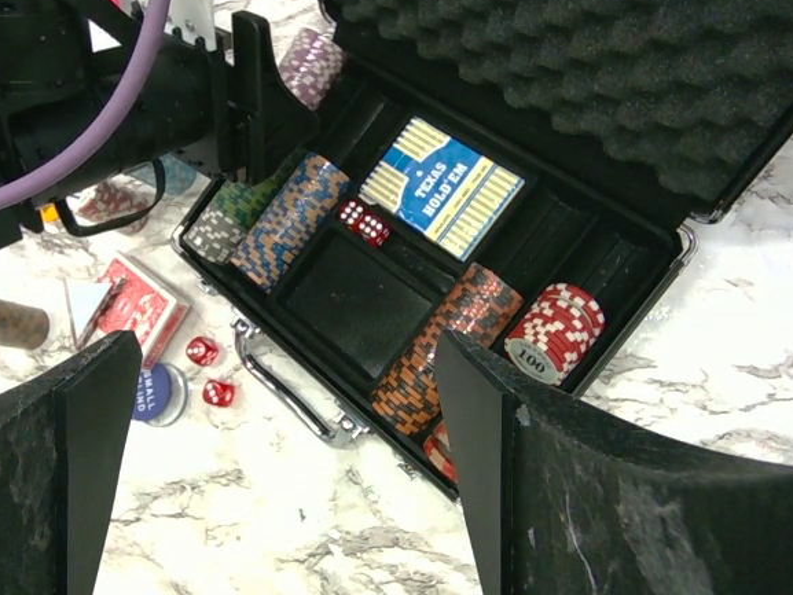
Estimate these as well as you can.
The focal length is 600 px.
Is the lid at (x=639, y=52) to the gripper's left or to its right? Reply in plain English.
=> Should be right.
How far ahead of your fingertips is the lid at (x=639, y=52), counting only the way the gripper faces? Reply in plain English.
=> About 182 millimeters, forward only.
